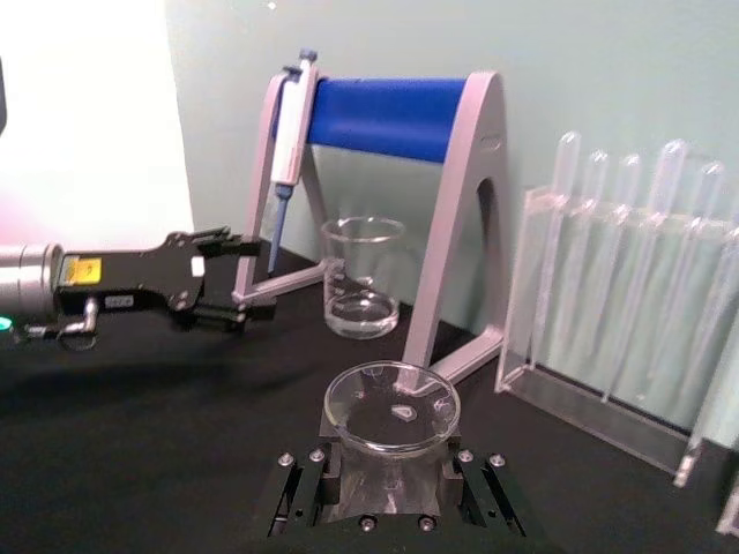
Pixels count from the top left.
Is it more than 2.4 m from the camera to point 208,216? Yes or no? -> No
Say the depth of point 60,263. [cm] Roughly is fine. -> 32 cm
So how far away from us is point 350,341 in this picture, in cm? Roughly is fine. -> 50 cm
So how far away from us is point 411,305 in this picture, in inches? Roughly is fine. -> 23 in
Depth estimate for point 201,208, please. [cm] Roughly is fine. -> 103 cm
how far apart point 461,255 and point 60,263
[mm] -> 380 mm
